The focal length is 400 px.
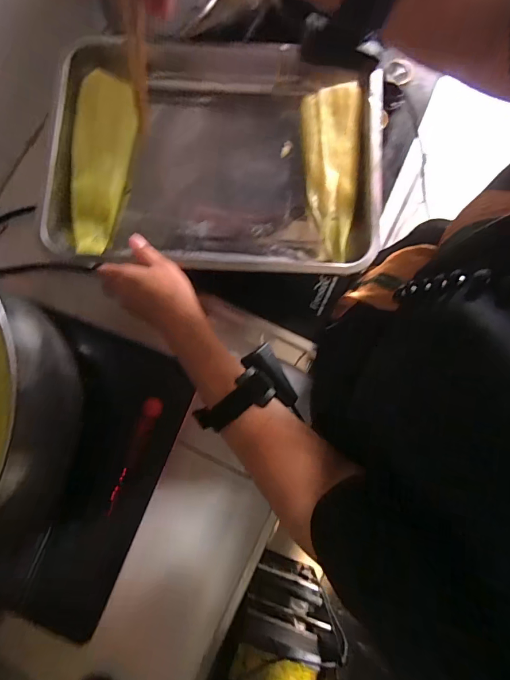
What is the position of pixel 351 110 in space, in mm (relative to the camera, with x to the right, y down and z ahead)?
(118, -279, 482)

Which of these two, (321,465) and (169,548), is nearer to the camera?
(321,465)

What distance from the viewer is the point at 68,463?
0.456 metres

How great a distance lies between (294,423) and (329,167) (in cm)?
31.0

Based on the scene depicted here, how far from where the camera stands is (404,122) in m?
0.601

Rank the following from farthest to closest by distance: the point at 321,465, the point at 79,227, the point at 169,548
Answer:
1. the point at 169,548
2. the point at 79,227
3. the point at 321,465

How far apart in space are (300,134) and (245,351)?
0.296 metres

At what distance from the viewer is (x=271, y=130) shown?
0.516 m

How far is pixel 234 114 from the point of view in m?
0.517

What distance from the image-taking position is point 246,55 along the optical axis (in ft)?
1.665

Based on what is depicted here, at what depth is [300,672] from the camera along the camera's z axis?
84.9cm

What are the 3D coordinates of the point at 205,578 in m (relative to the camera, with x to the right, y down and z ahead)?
(-0.065, 0.311, 0.517)

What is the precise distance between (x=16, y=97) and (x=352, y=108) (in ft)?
1.571

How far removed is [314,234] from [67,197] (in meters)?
0.297

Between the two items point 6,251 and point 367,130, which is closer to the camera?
point 367,130

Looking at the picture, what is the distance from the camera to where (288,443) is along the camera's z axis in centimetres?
34.7

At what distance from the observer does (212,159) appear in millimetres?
516

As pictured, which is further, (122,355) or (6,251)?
(6,251)

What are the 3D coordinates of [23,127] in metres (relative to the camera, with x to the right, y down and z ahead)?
(-0.348, -0.318, 0.594)

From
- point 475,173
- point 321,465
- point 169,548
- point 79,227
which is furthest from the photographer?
point 475,173

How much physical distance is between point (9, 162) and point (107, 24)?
0.841ft

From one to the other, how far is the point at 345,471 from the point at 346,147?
0.378 metres

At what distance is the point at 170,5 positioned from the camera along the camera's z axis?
1.043 feet
